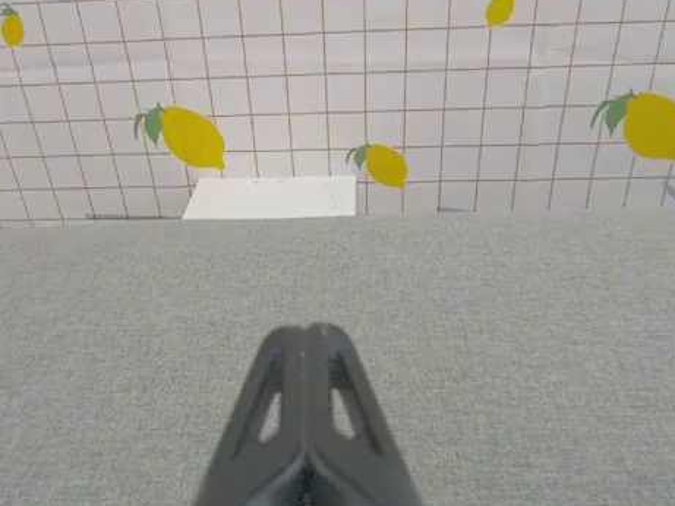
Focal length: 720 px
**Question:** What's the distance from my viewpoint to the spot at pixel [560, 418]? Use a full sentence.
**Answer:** The distance from the camera to the spot at pixel [560, 418] comes out to 11.6 inches.

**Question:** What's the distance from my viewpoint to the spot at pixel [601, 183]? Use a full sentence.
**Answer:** The distance from the camera to the spot at pixel [601, 183] comes out to 38.4 inches.

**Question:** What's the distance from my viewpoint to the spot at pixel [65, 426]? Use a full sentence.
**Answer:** The distance from the camera to the spot at pixel [65, 426] comes out to 11.9 inches.

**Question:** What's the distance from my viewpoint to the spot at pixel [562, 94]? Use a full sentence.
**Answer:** The distance from the camera to the spot at pixel [562, 94] comes out to 35.9 inches.

